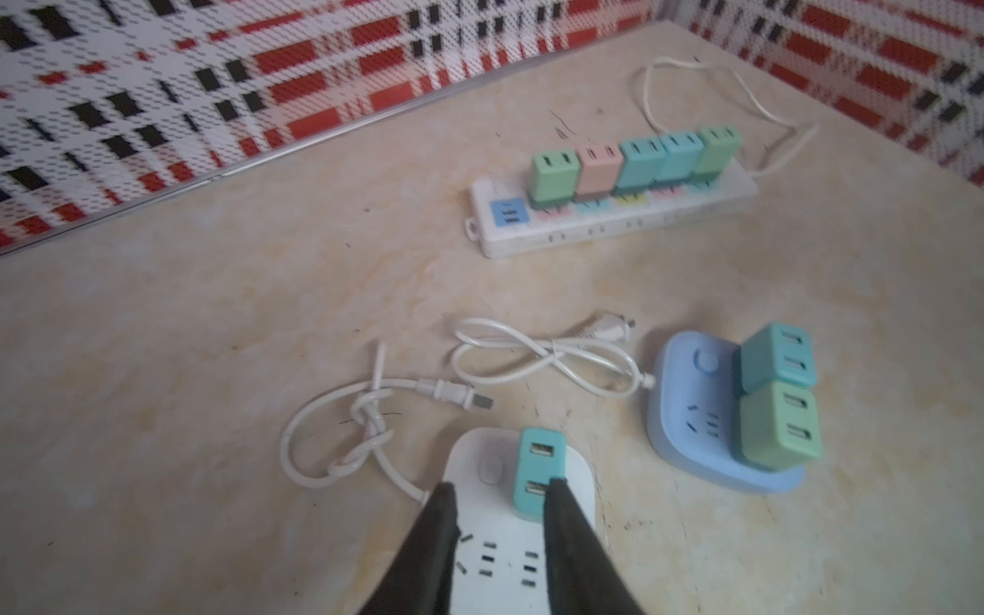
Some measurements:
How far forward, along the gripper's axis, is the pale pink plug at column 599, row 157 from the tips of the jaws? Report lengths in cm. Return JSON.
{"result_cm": 27}
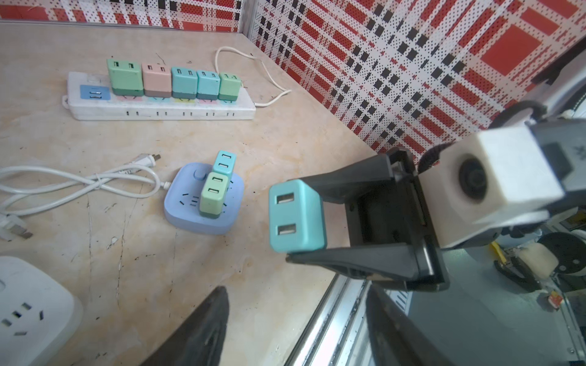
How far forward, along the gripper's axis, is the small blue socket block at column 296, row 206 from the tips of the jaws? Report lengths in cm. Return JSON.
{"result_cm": 4}
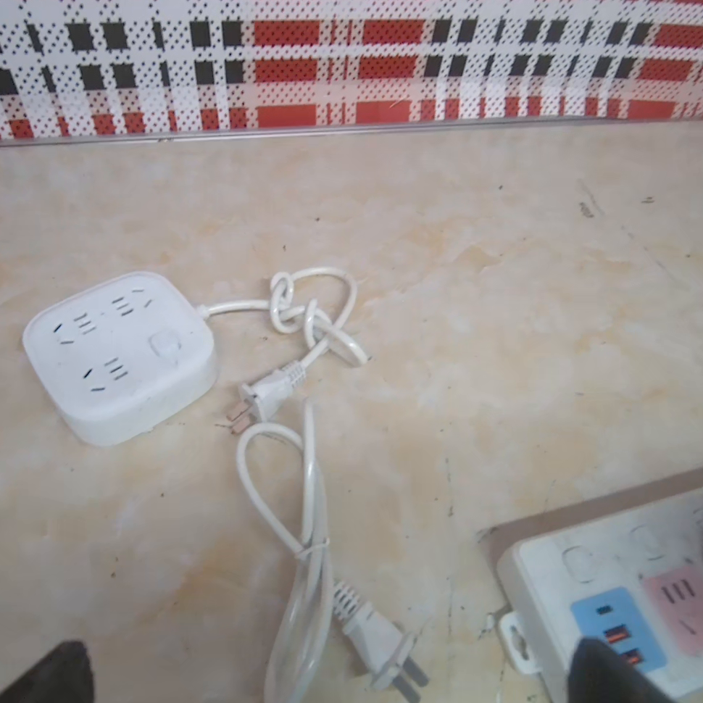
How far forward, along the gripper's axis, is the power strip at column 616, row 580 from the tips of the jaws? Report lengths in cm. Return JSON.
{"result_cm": 11}
